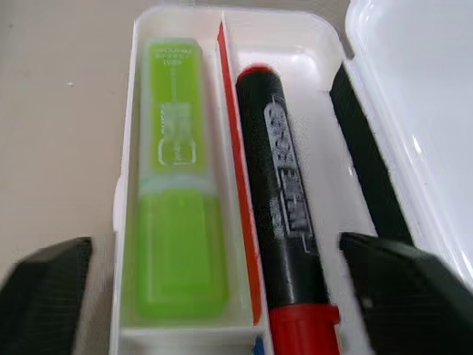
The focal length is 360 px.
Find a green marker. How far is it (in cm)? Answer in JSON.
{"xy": [181, 277], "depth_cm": 10.0}
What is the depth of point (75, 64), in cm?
16.3
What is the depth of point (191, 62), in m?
0.141
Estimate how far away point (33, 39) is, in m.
0.170
